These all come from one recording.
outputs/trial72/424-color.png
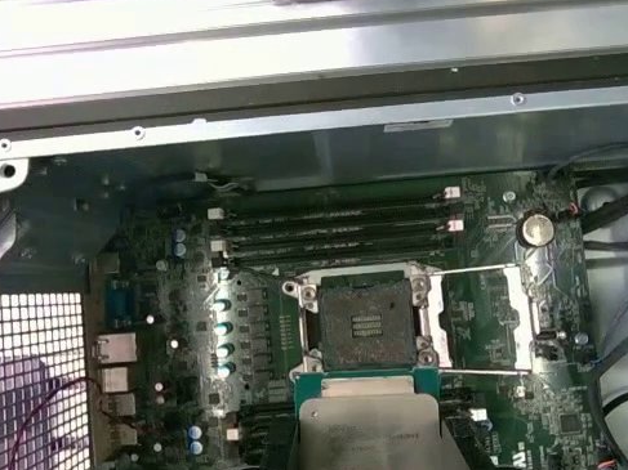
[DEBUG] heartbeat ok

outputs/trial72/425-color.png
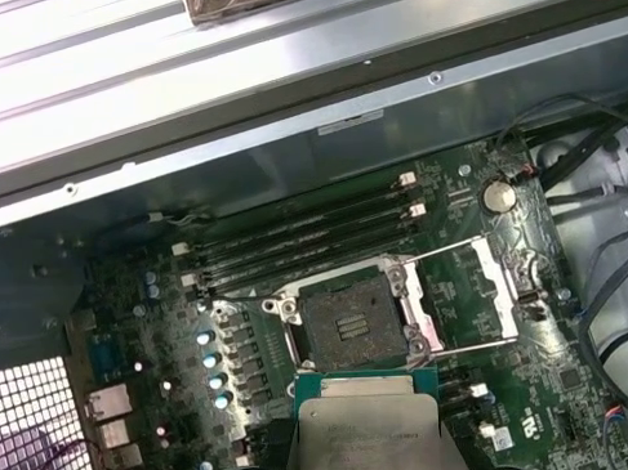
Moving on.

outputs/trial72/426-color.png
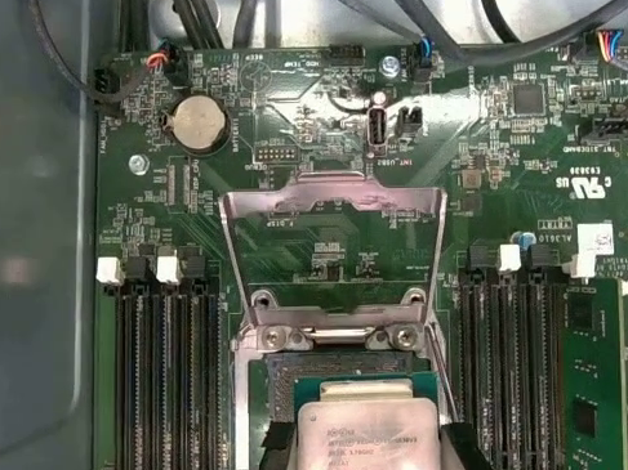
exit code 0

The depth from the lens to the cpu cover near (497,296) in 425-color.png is 31.9cm.
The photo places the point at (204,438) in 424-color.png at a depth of 32.2cm.
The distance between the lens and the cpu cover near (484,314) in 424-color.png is 31.9cm.
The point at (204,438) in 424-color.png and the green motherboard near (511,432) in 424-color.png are 19.3cm apart.
